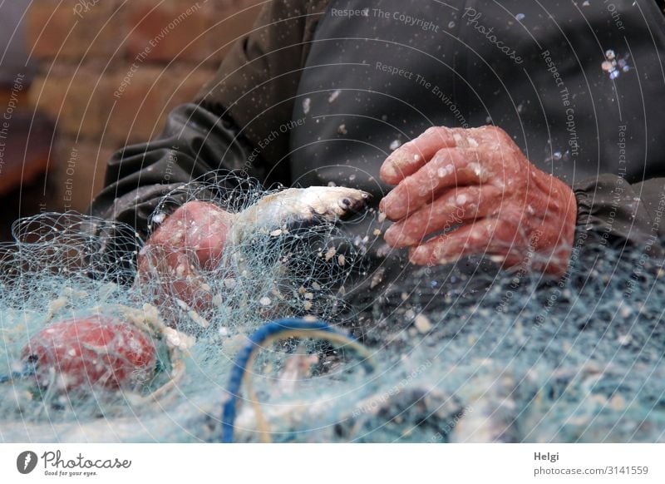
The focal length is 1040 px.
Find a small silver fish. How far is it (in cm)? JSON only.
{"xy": [298, 209], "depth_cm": 78.3}
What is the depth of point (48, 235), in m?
0.799
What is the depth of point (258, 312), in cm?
76.7
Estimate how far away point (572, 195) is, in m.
0.764
